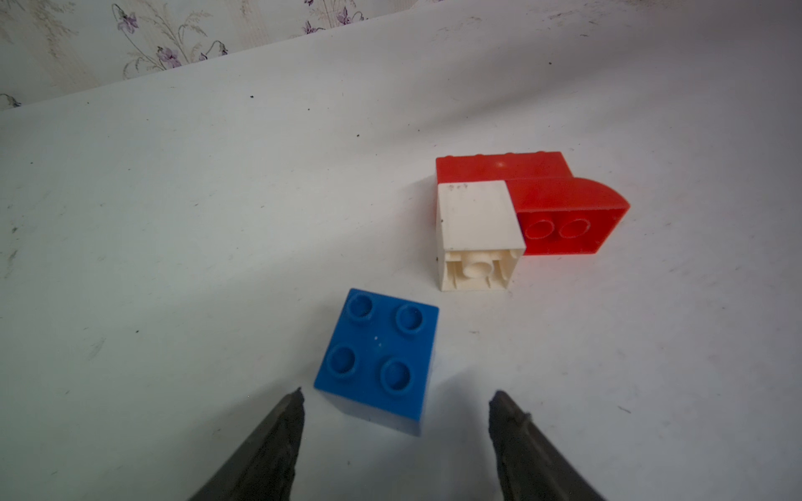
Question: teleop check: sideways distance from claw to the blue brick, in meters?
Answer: 0.007 metres left

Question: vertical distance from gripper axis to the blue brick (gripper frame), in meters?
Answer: 0.016 metres up

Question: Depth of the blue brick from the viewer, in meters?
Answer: 0.089 metres

